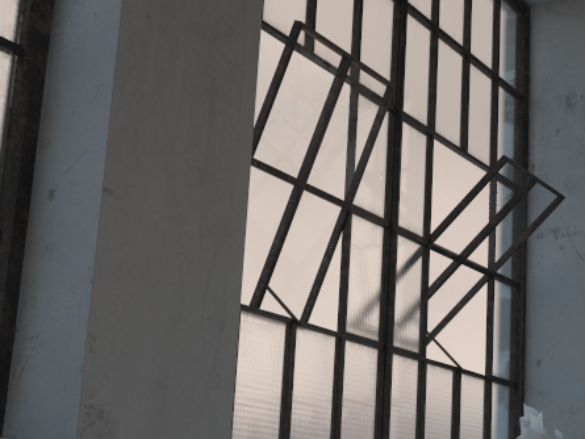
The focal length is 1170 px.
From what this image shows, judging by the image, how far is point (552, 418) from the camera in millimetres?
5093

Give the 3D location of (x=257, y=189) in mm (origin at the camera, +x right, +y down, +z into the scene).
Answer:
(-111, -93, 3659)

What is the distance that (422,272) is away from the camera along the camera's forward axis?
4518 mm

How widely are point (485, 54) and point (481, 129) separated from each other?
358 millimetres

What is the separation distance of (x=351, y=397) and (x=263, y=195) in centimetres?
81

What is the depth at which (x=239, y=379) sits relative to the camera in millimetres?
3462

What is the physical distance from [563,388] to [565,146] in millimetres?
1104

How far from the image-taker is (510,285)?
17.2ft

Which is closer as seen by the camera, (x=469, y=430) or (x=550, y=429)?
(x=469, y=430)

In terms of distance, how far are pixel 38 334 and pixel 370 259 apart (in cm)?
176

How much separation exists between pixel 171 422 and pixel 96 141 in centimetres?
69

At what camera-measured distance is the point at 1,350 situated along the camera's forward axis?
265 cm

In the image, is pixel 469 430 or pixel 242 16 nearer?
pixel 242 16

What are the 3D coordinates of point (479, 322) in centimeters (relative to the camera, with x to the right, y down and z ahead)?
(398, 220, 2489)

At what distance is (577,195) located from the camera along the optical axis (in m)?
5.27

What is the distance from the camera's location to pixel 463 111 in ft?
16.2

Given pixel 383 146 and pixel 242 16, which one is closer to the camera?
pixel 242 16

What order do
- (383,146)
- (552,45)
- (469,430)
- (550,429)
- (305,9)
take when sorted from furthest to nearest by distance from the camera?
(552,45), (550,429), (469,430), (383,146), (305,9)

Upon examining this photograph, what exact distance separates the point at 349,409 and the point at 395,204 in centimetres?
80

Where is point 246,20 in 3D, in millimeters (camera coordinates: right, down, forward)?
(-126, -544, 3178)

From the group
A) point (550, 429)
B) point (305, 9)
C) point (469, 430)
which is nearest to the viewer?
point (305, 9)

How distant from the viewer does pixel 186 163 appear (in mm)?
2907

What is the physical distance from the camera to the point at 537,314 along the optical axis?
17.2ft
